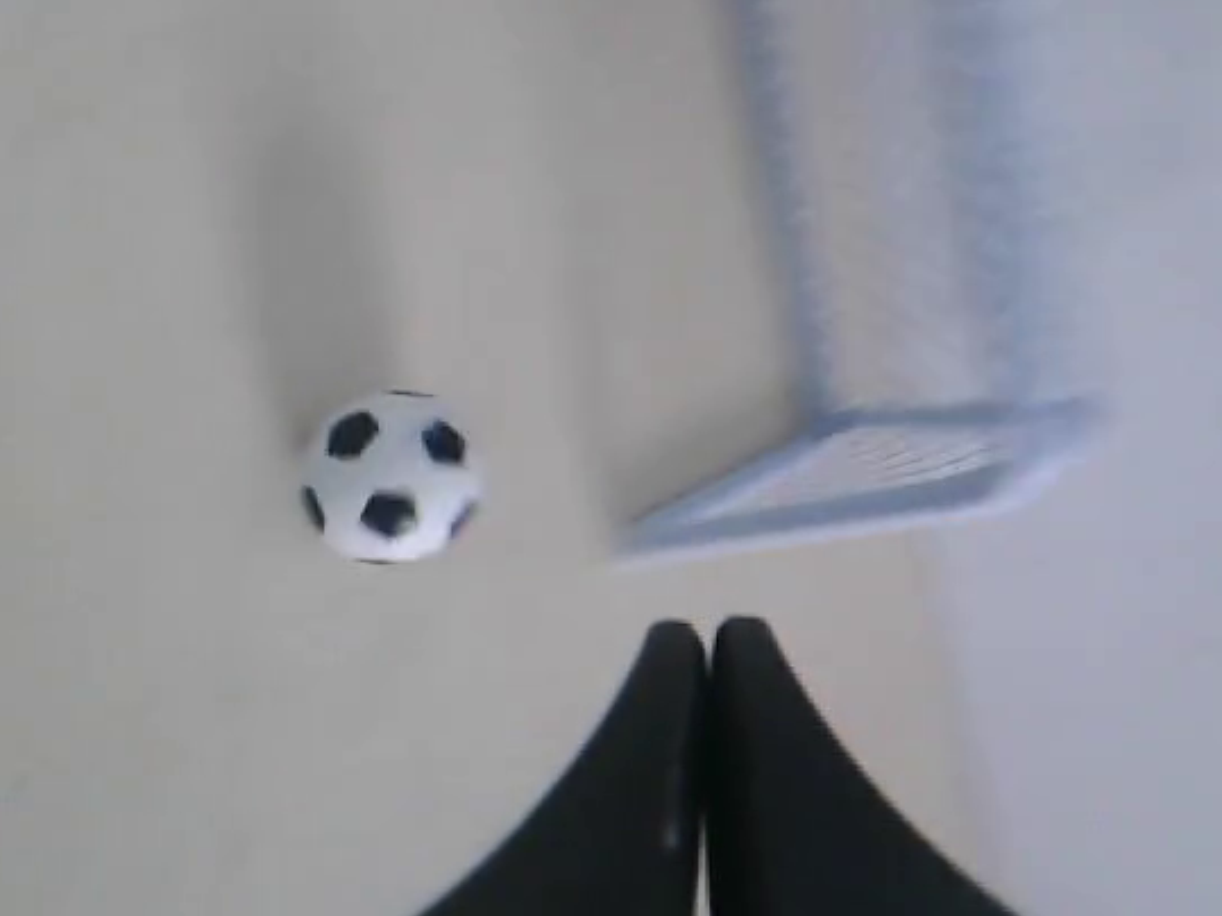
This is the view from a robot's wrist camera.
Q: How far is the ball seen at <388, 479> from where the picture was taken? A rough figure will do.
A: about 24 centimetres
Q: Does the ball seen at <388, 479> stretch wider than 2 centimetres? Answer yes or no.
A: yes
